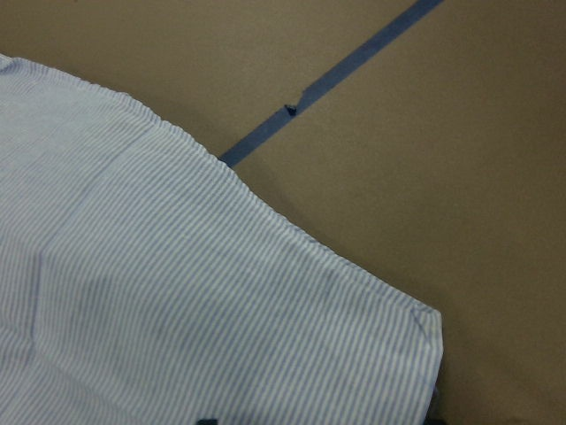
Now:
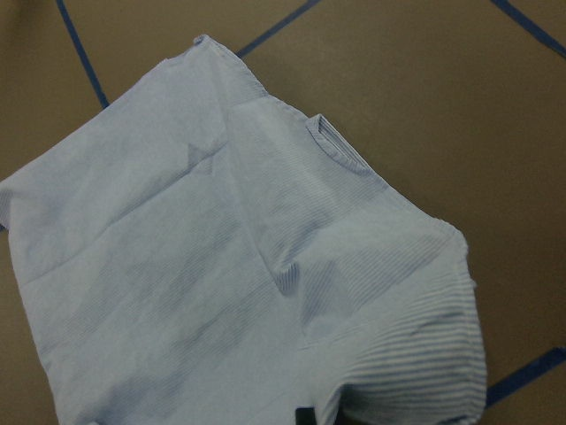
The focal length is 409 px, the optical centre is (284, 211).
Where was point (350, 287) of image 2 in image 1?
out of view
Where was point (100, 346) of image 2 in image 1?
out of view
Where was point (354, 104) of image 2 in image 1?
out of view
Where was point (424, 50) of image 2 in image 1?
out of view
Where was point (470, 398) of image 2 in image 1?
out of view
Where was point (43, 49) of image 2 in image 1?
out of view
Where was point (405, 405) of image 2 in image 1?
out of view
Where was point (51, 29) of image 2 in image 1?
out of view
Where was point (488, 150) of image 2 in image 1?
out of view
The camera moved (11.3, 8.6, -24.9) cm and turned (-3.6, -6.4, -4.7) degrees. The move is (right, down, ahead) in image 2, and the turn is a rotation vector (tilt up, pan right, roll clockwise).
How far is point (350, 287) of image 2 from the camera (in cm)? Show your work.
Match in image 1: out of view, so can't triangulate
Depth ≈ 27.9 cm
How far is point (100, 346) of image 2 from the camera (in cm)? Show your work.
Match in image 1: out of view, so can't triangulate
Depth ≈ 38.4 cm
